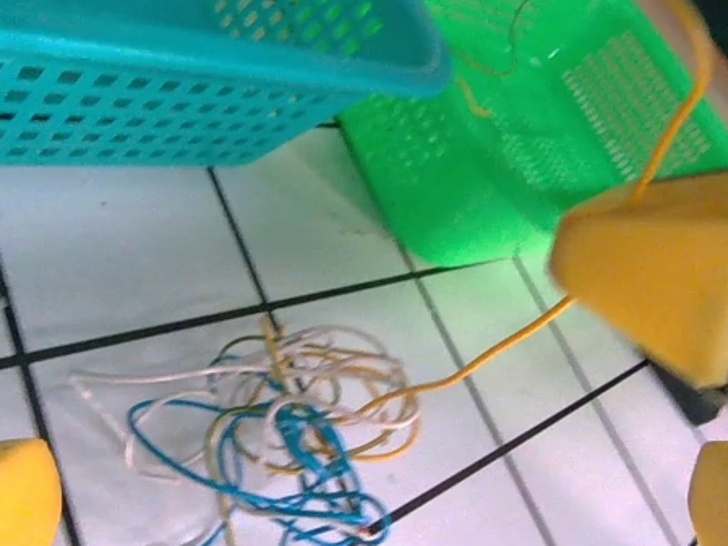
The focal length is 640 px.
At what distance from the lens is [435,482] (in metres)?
0.290

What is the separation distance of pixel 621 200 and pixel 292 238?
188mm

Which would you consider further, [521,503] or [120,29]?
[521,503]

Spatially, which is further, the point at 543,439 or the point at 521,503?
the point at 543,439

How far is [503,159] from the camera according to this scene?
0.873 feet

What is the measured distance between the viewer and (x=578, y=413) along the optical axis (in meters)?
0.379

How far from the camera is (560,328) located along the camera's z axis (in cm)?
41.2

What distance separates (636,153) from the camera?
55.6 cm

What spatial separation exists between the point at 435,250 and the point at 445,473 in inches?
4.46

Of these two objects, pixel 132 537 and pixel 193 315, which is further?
pixel 193 315

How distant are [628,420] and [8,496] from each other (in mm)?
392

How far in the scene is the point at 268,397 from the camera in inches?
10.15

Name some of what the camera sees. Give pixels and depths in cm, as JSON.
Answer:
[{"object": "knot", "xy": [278, 439], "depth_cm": 25.2}]

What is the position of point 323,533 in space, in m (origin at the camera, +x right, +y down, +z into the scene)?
(-0.015, 0.098, 0.245)

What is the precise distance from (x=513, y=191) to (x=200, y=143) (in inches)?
5.09

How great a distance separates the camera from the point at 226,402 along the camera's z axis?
0.246m

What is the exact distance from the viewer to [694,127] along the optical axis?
20.79 inches

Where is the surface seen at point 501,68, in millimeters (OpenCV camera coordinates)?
(118, -175, 540)
